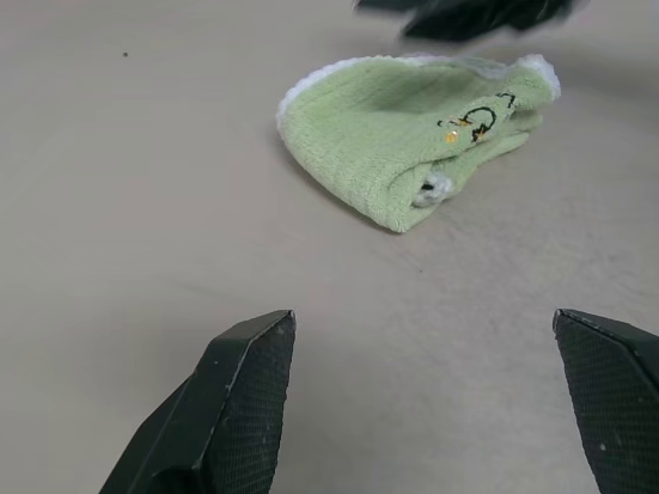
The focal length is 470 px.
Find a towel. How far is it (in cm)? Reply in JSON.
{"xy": [412, 133], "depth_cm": 26.7}
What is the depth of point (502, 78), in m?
0.290
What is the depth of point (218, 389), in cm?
6.7
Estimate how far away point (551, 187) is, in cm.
29.1
